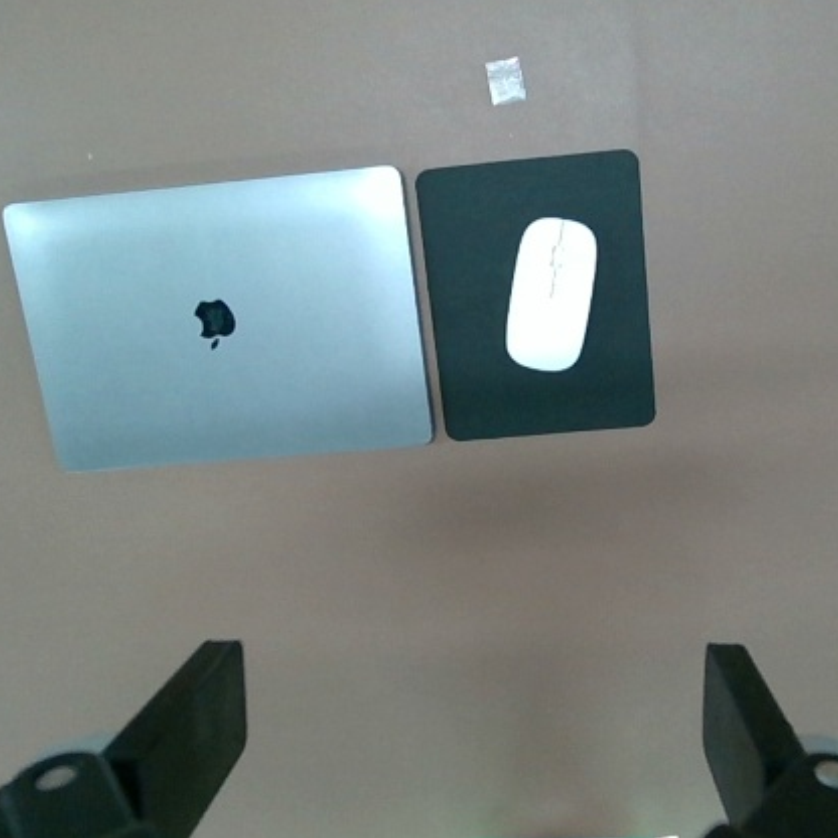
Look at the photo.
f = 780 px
The white mouse is positioned to the gripper's right.
The approach-axis offset between the TCP and the white mouse is 42.6 cm.
